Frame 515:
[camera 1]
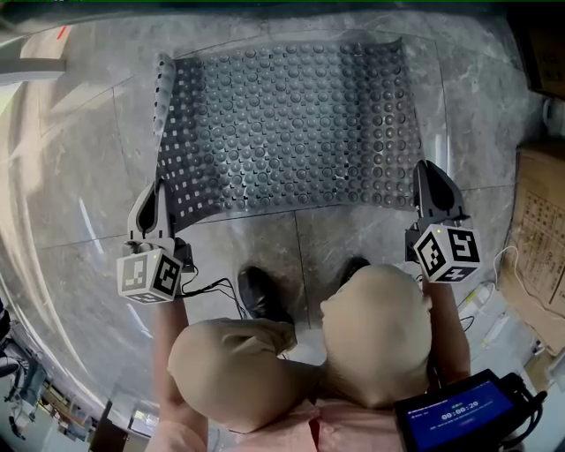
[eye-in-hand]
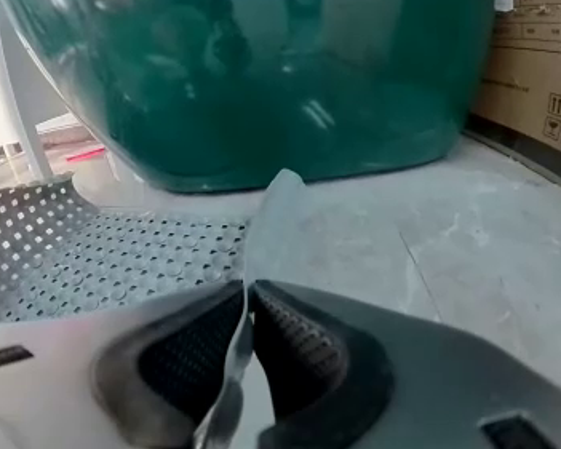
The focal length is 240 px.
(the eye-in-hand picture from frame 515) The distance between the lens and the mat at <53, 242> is 335 millimetres.
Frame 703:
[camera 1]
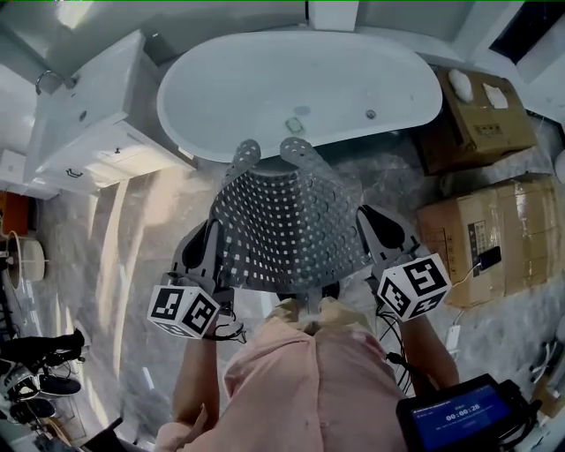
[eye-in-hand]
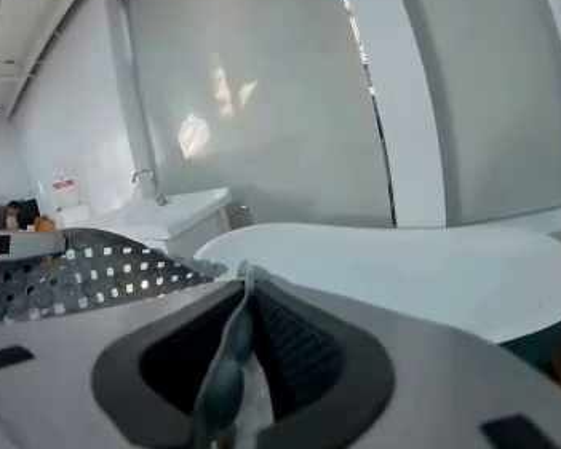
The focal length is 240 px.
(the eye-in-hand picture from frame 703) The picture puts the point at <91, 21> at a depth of 1155 millimetres.
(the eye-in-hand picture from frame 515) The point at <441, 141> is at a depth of 462 millimetres.
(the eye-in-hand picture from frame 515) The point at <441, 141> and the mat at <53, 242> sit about 790 millimetres from each other.
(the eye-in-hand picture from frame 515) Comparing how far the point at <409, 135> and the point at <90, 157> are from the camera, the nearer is the point at <409, 135>.
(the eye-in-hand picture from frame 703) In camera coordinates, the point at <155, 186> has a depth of 1555 millimetres.
